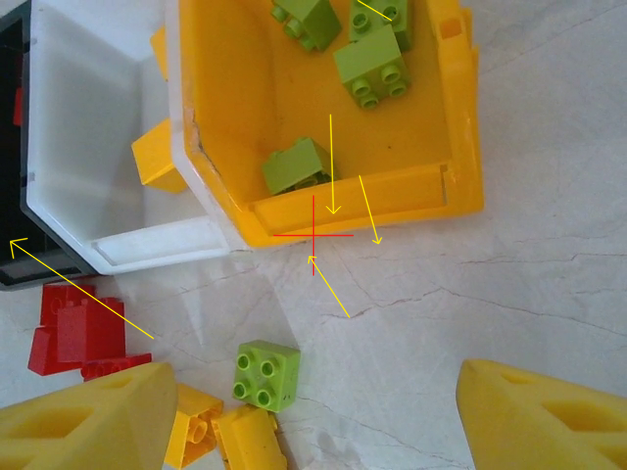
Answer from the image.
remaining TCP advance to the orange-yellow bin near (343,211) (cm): 10.2
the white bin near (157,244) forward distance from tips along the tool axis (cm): 13.7
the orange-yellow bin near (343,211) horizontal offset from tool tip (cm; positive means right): 1.4
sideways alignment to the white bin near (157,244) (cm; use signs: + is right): -9.4
